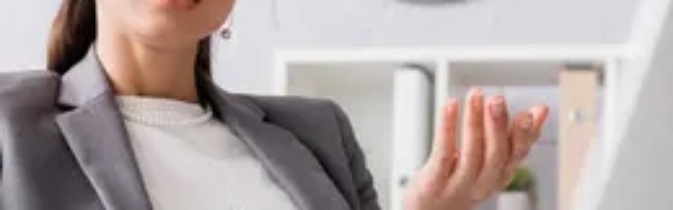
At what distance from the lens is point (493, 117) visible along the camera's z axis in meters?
0.83

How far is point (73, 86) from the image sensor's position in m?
1.30

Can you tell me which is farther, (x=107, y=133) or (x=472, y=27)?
(x=472, y=27)

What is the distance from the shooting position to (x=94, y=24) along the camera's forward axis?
140cm

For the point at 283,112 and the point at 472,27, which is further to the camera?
the point at 472,27

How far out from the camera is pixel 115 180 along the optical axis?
3.94ft

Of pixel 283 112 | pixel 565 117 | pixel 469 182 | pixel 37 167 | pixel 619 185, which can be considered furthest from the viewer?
pixel 565 117

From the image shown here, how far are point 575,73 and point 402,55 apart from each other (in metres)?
0.26

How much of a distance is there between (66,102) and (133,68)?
7 centimetres

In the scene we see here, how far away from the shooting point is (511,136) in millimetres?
844

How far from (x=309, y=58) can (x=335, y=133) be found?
1.18m

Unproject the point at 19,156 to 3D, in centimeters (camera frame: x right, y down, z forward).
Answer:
(-22, 4, 118)

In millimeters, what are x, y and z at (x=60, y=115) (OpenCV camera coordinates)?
(-200, 8, 1246)

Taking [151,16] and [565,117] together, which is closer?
[151,16]

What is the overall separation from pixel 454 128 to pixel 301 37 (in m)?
2.12

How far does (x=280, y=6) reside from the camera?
2966mm

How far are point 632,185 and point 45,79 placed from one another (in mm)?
864

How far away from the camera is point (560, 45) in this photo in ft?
9.44

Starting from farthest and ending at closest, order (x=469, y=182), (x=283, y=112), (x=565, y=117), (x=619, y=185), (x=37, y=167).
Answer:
(x=565, y=117) > (x=283, y=112) > (x=37, y=167) > (x=469, y=182) > (x=619, y=185)

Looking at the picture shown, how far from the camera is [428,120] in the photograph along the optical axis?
8.57 ft

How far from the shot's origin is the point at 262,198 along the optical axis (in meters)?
1.29

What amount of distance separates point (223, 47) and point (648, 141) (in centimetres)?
247

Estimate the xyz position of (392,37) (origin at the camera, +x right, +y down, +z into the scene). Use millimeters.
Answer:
(95, -116, 2953)
